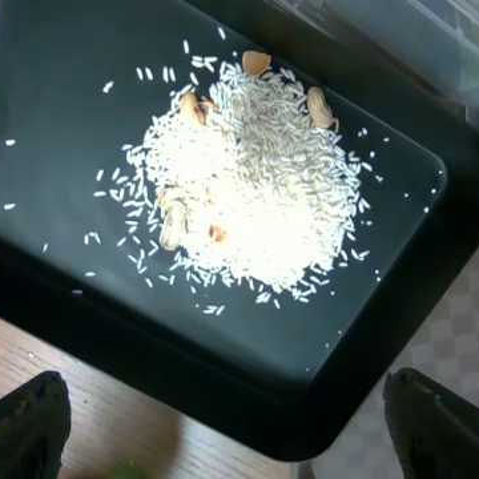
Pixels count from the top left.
the black tray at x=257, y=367 approach-axis distance ahead of gripper	5 inches
the black tray left/right of gripper	right
